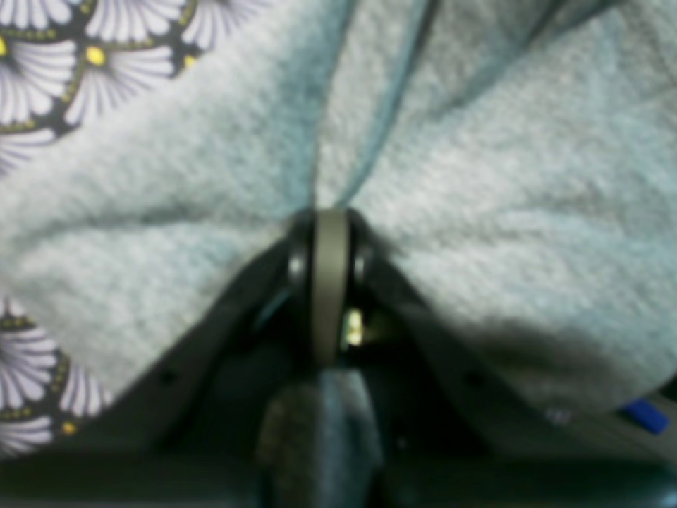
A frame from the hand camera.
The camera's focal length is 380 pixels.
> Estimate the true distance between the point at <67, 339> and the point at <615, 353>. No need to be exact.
0.16 m.
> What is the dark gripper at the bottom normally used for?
Grasping and holding things
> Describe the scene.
A rumpled, mottled grey-blue cloth fills most of the view, with a dark gripper reaching in from the bottom. On the left, a patterned surface with white fan motifs and yellow dots shows beneath it. A small bright blue patch is visible at the lower right.
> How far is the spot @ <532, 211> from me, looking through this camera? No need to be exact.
0.12 m.
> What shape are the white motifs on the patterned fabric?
Fan shapes
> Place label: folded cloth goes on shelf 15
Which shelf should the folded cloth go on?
The folded cloth should go on shelf 15.
